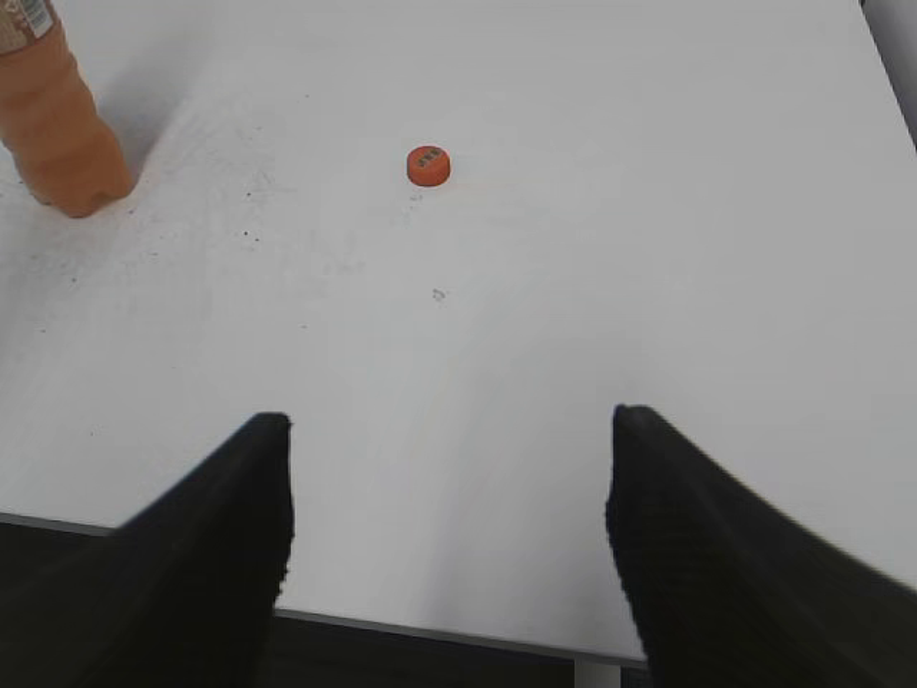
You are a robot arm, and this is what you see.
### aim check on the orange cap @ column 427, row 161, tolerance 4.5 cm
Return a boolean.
true

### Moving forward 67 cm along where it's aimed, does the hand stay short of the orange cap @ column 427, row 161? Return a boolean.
false

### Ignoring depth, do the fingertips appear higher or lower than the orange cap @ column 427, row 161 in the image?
lower

